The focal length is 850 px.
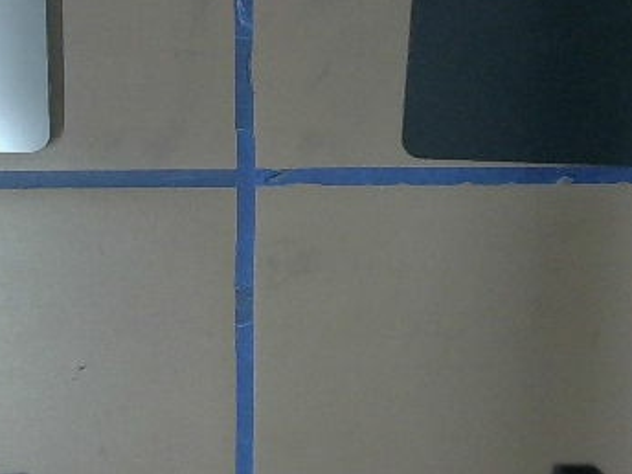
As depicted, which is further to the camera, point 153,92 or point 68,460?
point 68,460

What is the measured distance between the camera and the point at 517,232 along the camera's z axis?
19.46 inches

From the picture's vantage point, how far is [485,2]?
0.46 meters

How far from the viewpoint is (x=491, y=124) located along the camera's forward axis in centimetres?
47.9

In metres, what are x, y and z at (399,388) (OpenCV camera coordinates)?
(0.047, 0.087, 0.507)

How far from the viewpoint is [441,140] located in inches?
18.82

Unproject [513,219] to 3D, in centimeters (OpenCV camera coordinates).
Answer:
(10.9, -1.0, 49.2)

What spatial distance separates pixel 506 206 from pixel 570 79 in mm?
77

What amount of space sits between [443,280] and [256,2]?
187mm

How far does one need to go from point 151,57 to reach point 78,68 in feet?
0.13

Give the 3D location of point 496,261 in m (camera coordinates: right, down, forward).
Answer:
(0.101, 0.013, 0.497)

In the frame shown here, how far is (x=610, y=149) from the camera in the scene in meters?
0.49

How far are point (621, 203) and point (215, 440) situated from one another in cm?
26.6

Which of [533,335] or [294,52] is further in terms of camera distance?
[533,335]

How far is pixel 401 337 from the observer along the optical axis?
19.70 inches

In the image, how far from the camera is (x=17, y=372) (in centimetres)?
48.1

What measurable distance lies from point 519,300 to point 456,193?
0.07 metres

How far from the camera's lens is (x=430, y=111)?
0.47m

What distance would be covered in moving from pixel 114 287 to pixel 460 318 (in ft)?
0.65

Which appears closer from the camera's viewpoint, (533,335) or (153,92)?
(153,92)

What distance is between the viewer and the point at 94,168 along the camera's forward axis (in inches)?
18.12
